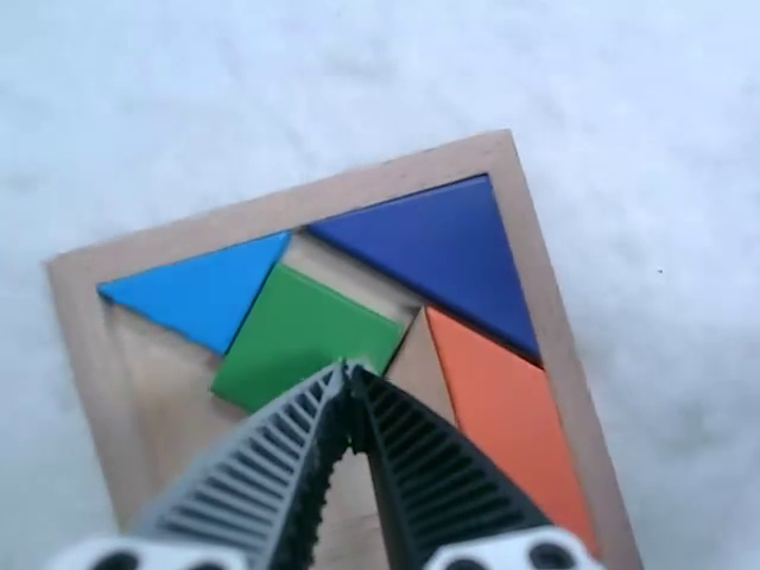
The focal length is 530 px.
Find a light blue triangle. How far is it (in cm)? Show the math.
Location: (196, 292)
Endpoints: (193, 258), (220, 353)
Size in pixels = sqrt((220 - 193)**2 + (353 - 258)**2) = 99 px
True size ~ 2.4 cm
Depth = focal length * true size / size in pixels = 530 * 2.4 / 99 = 12.8 cm
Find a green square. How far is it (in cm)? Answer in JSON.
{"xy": [311, 339], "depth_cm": 13.3}
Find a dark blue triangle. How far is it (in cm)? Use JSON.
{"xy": [434, 251], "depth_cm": 13.6}
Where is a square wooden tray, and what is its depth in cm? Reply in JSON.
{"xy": [540, 267], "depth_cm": 13.8}
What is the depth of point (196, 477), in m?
0.089
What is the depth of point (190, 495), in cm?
8.6
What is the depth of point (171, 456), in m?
0.135
